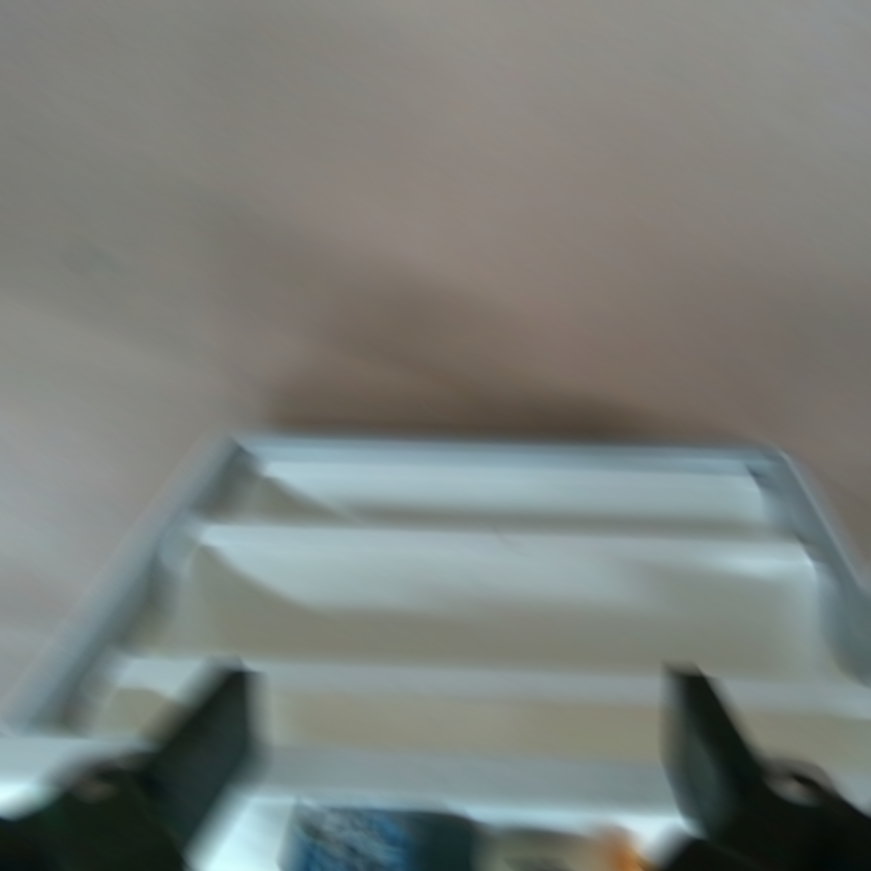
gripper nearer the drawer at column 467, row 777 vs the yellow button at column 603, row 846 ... drawer
